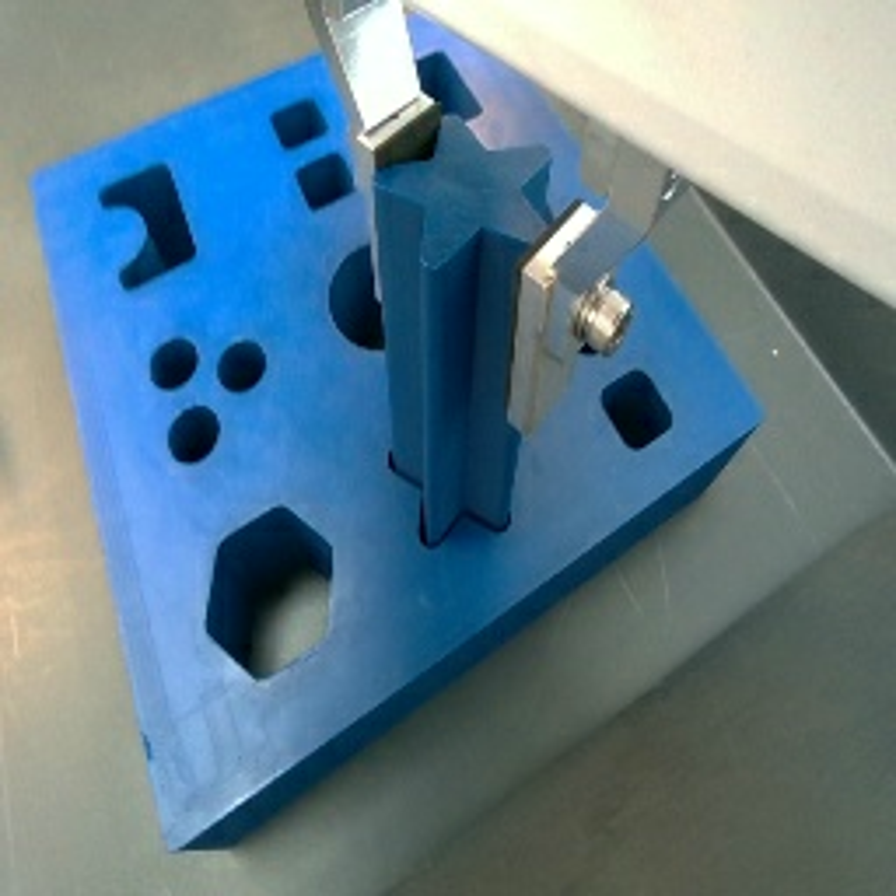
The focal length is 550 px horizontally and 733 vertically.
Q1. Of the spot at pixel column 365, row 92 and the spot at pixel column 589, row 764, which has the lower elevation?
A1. spot at pixel column 589, row 764

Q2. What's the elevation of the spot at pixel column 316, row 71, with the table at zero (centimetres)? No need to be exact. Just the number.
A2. 5

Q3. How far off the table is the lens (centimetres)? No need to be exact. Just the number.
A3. 22

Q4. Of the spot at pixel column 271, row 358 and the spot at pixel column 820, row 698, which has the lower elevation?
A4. spot at pixel column 820, row 698

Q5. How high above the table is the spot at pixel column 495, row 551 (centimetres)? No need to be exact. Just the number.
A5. 5

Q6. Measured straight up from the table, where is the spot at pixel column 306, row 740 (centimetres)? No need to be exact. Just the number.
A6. 5

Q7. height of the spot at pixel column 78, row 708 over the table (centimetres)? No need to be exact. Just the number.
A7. 0

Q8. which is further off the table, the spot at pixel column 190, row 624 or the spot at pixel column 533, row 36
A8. spot at pixel column 533, row 36

